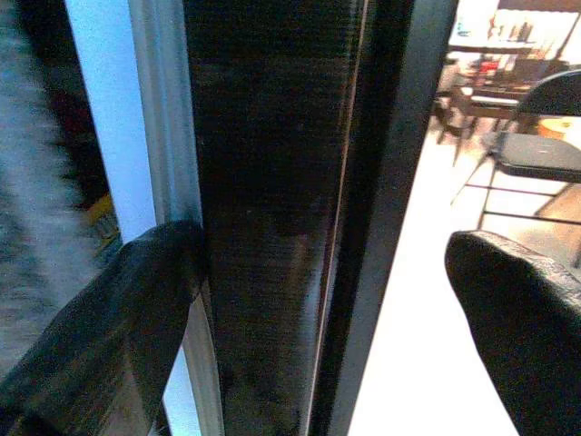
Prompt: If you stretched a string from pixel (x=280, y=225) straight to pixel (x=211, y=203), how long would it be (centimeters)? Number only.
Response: 1.5

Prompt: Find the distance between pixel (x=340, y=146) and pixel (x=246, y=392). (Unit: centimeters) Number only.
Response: 7.9

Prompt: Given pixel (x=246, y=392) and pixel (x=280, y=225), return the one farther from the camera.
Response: pixel (x=246, y=392)

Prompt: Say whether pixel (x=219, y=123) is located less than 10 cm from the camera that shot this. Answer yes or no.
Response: Yes

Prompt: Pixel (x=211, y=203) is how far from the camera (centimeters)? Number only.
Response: 7.8

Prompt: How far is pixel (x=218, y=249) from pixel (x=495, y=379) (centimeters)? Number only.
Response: 6.7

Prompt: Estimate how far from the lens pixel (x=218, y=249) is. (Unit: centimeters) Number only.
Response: 8.3

